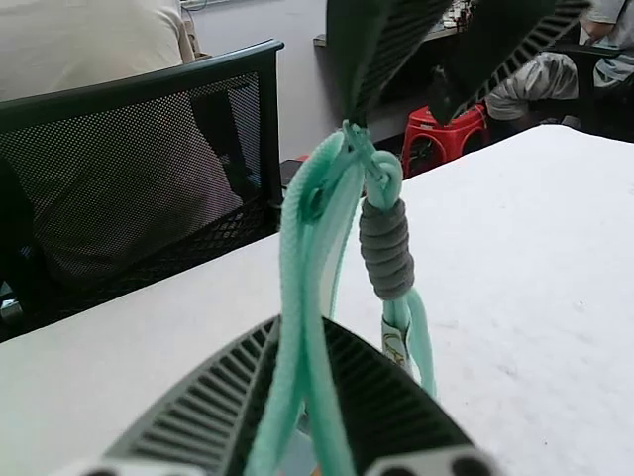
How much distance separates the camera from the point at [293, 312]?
~11.7 cm

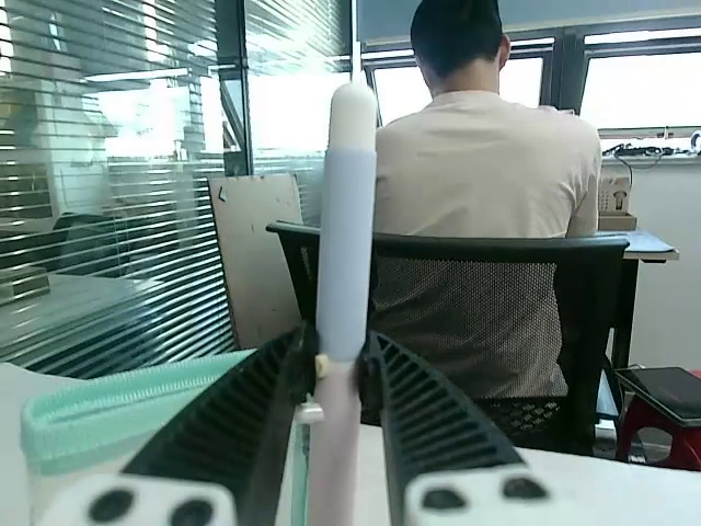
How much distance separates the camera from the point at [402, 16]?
~214.9 cm

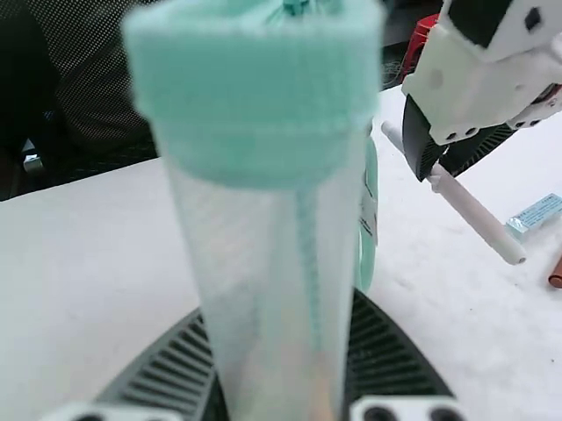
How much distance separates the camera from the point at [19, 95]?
~62.5 cm

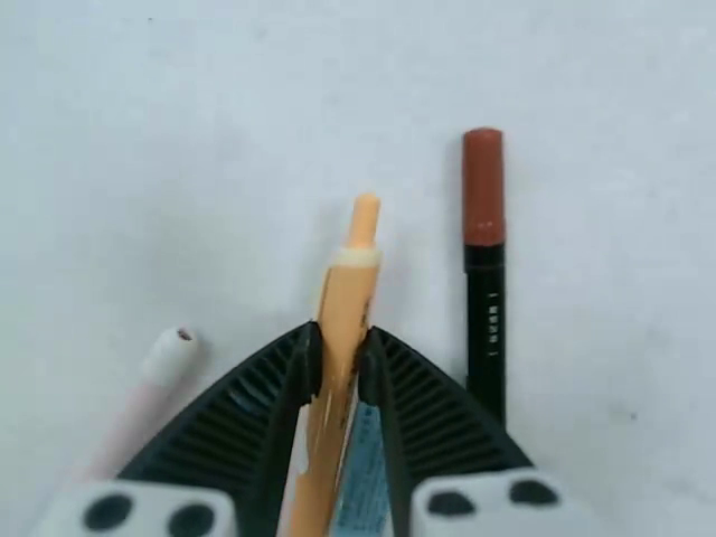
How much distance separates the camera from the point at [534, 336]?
~13.8 cm

